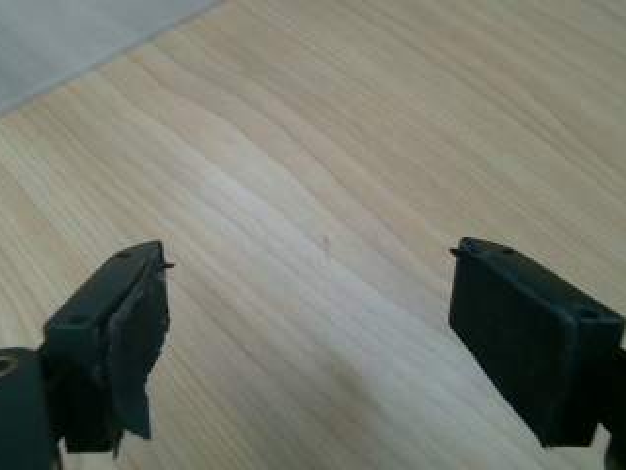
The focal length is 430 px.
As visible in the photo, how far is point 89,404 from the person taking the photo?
0.061m

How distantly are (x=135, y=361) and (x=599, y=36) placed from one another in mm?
283

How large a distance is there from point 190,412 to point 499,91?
0.193 metres

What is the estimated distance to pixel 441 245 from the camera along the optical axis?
0.534 ft

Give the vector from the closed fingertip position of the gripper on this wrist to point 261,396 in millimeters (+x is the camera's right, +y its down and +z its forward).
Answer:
(-14, 40, 14)

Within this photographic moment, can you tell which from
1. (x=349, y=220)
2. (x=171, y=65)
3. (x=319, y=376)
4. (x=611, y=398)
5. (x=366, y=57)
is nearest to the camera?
(x=611, y=398)

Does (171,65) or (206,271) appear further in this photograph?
(171,65)

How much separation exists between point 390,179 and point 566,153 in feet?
0.276

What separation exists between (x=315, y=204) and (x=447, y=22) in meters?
0.138

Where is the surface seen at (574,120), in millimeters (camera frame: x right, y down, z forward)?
(120, -53, 207)

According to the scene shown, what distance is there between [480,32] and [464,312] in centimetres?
19.0

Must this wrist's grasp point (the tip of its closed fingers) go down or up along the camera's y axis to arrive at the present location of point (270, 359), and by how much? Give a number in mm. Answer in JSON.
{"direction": "down", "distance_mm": 30}

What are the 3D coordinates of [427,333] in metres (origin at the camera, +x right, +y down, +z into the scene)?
(0.038, 0.033, 0.146)

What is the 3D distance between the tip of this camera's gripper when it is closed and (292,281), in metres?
0.035

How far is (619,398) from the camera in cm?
6.8

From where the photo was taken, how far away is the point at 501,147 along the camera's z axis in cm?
19.1

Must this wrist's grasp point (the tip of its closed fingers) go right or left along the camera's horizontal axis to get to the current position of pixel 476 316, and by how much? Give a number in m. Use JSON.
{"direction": "right", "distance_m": 0.034}

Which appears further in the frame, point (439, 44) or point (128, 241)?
point (439, 44)

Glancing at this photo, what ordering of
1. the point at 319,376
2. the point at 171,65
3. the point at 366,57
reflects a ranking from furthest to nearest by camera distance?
the point at 366,57 → the point at 171,65 → the point at 319,376

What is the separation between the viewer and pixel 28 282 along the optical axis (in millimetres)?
129

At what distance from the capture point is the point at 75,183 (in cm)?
14.8

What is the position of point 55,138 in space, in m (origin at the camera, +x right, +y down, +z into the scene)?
(-0.100, -0.038, 0.156)

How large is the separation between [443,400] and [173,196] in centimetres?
11.4

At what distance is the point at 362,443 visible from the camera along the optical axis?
0.414ft

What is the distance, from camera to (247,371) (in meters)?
0.129

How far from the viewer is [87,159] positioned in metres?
0.154

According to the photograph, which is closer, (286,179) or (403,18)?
(286,179)
